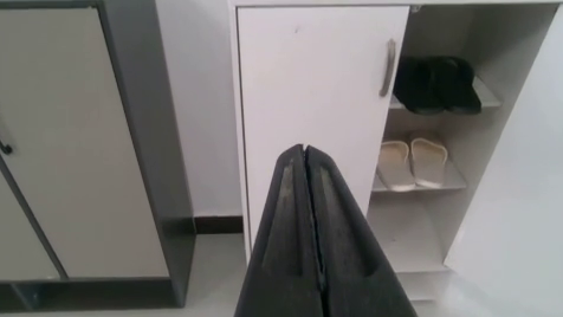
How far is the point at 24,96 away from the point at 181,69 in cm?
33.9

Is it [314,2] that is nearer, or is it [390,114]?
[314,2]

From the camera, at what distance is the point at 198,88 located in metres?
0.896

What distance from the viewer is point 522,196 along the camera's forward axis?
2.385 feet

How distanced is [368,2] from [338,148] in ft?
0.799

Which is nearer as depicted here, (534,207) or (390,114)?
(534,207)

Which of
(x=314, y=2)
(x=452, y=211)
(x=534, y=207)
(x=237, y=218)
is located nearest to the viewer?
(x=314, y=2)

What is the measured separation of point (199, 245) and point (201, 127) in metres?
0.368

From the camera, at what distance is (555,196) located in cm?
68.7

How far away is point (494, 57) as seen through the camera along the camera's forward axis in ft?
2.451

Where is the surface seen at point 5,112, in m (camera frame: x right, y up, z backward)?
(-0.447, 0.073, -0.614)

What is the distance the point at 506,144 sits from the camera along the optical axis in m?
0.711

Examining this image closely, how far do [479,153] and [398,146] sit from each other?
0.174 meters

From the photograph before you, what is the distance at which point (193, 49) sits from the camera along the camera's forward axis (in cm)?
84.2

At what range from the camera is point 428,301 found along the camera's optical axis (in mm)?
998

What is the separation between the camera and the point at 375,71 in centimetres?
61.1

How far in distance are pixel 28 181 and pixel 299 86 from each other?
1.716 feet

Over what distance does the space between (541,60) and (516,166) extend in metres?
0.193

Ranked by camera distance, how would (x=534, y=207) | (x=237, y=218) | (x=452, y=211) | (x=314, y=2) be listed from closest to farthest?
1. (x=314, y=2)
2. (x=534, y=207)
3. (x=452, y=211)
4. (x=237, y=218)

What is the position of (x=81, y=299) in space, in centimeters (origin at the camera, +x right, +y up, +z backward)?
(-51.5, -36.3, -95.8)

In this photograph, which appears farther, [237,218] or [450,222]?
[237,218]

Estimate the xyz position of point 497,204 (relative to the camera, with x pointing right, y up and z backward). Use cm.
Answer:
(42.5, -9.1, -76.5)

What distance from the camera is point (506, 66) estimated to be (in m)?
0.708
